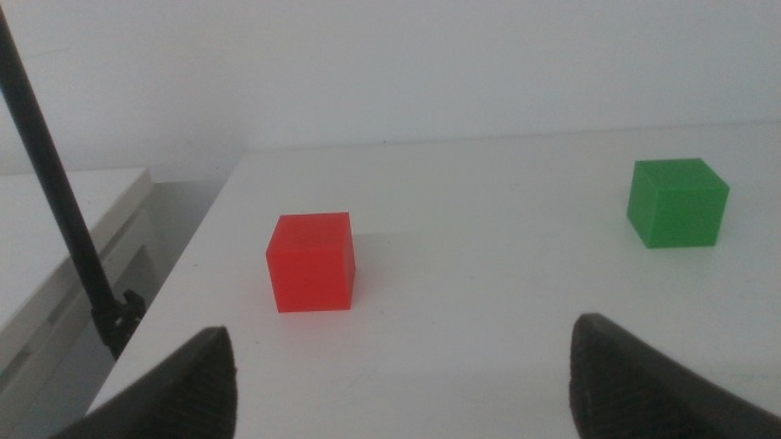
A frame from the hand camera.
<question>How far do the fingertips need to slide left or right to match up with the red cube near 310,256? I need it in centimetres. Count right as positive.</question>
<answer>-5.6</answer>
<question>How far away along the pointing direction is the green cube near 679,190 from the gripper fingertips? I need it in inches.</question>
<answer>11.1</answer>
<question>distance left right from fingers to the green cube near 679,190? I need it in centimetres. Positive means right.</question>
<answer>+20.6</answer>
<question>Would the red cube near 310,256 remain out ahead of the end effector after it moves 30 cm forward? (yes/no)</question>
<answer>No.</answer>
